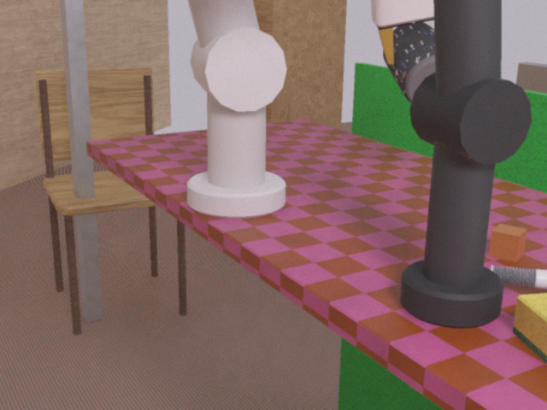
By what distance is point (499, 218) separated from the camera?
99.1 cm

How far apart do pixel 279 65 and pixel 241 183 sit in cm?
17.1

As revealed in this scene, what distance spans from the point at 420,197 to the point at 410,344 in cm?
46.8

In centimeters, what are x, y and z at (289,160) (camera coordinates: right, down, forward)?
(2.9, -8.2, 129.0)

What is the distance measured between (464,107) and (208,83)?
40.1cm

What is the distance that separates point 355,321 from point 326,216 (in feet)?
1.026

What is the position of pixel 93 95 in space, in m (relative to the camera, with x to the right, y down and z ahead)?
(-0.662, -0.404, 2.598)

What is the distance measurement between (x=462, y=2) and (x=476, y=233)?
0.690 feet

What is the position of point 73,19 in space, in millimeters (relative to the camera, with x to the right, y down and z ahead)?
(-620, -577, 2193)

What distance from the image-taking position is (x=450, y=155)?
0.647 m

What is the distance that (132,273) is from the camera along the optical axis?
2.926 m

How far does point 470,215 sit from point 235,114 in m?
0.400

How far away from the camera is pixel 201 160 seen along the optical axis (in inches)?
50.42

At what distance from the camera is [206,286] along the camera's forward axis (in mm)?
2817

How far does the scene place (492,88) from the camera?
1.999 feet

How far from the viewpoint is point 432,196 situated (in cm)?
67.5

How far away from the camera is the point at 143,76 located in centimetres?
265.6

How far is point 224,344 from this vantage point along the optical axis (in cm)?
237.2
